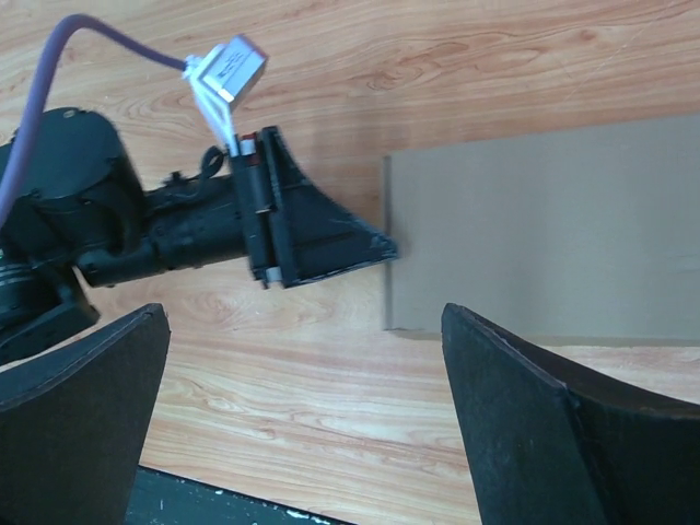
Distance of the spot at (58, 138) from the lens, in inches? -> 8.7 in or so.
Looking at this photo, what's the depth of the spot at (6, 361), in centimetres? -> The camera is 25.2 cm from the spot at (6, 361).
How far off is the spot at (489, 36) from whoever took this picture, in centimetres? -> 36.6 cm.
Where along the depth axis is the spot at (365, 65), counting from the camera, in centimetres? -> The depth is 40.0 cm.
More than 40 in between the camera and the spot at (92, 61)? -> no
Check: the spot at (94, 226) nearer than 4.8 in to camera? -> no
